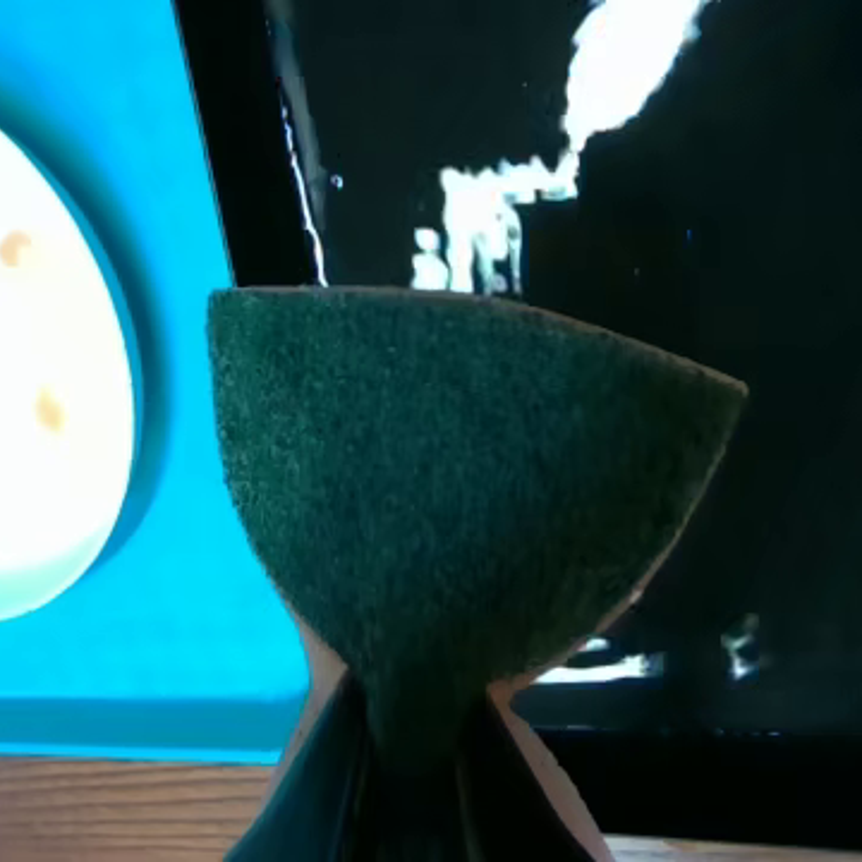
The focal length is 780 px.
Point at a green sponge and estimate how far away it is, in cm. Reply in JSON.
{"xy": [475, 444], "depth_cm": 7.6}
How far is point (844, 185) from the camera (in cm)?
18.7
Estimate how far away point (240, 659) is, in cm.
27.8
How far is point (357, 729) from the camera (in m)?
0.078
